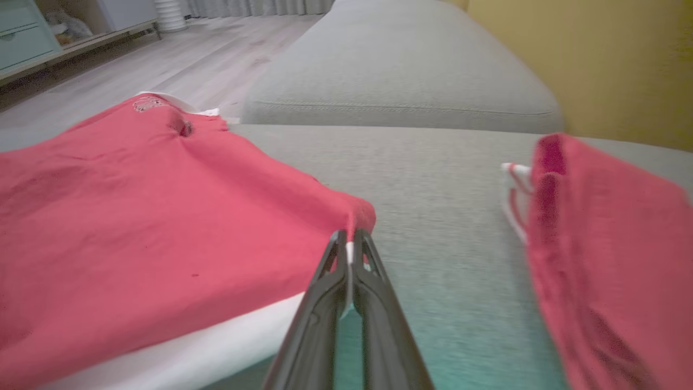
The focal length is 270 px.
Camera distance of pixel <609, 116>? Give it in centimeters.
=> That's 37.5 cm.
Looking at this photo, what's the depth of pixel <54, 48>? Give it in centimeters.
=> Close to 146.2 cm.
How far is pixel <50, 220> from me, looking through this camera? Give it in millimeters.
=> Maybe 149 mm.
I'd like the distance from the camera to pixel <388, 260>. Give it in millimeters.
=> The camera is 147 mm from pixel <388, 260>.
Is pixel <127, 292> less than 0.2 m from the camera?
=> Yes
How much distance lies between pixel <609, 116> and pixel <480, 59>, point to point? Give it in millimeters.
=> Somewhere around 230 mm.
